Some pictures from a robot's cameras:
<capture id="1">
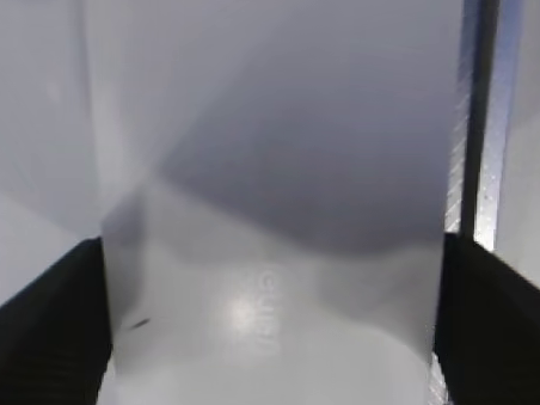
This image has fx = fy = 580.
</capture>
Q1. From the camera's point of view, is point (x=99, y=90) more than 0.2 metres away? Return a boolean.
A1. False

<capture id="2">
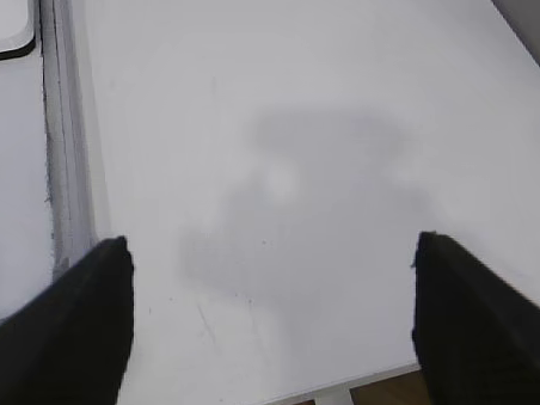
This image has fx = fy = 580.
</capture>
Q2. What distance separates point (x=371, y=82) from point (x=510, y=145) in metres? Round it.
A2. About 0.10 metres.

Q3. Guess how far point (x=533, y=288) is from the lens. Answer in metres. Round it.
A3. About 0.32 metres.

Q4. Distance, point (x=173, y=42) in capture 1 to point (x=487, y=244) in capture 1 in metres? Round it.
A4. About 0.09 metres.

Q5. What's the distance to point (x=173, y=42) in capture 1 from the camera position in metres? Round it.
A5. About 0.09 metres.

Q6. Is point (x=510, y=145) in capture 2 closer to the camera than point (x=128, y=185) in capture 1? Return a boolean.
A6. False

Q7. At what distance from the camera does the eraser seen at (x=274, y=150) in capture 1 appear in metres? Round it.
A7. About 0.10 metres.

